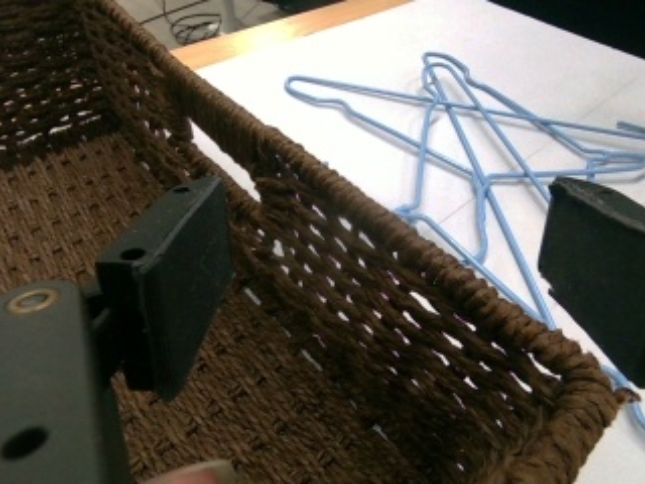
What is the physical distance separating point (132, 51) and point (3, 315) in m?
0.23

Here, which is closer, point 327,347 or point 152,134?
point 327,347

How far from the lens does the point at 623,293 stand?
0.08m

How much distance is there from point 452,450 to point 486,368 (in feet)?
0.17

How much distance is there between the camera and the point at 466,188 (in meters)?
0.33

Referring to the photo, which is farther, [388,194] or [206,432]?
[388,194]

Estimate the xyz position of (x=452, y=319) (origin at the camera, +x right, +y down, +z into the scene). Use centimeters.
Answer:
(4.0, 2.4, 13.0)

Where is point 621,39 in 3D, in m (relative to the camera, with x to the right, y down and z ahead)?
(0.441, -0.299, 0.605)

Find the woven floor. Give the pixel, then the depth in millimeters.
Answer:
(23, 202), 307 millimeters

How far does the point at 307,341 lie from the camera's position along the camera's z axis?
9.10 inches

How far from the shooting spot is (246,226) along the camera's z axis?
22.5 cm

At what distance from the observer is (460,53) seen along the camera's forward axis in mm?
488

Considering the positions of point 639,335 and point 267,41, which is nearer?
point 639,335

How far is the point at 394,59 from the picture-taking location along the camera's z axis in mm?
473

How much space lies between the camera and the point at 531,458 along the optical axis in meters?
0.09

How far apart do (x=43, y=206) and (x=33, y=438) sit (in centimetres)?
29.8

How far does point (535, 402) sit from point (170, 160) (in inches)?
9.37

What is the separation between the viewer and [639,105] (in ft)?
1.36
